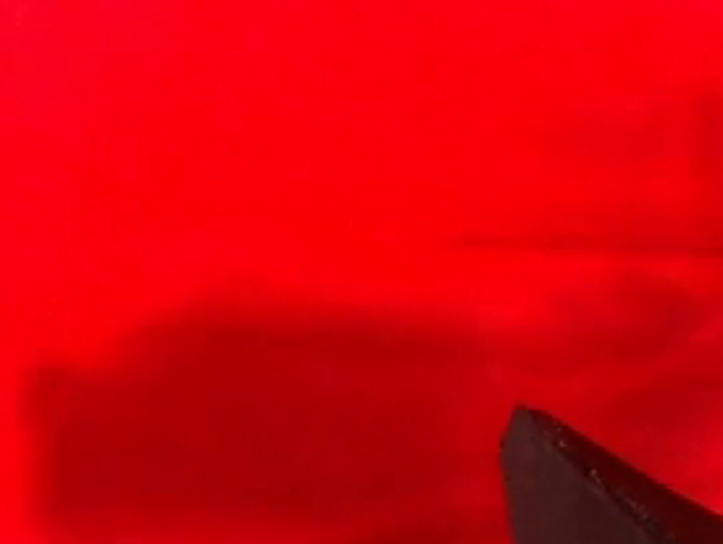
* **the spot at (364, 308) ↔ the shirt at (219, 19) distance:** 2 in
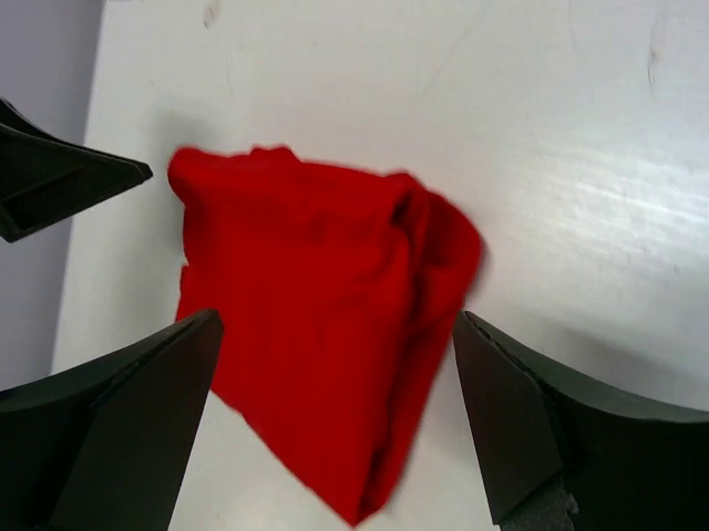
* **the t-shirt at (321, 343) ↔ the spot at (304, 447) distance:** 3 in
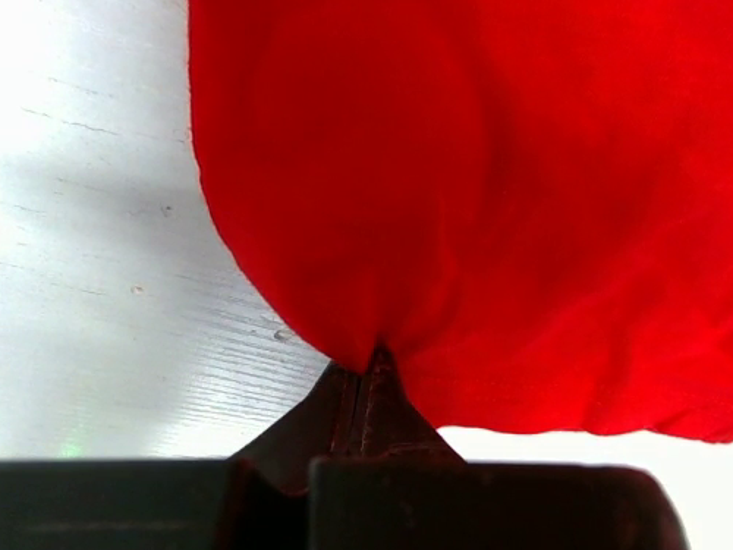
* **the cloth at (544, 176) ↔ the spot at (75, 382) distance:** 5 in
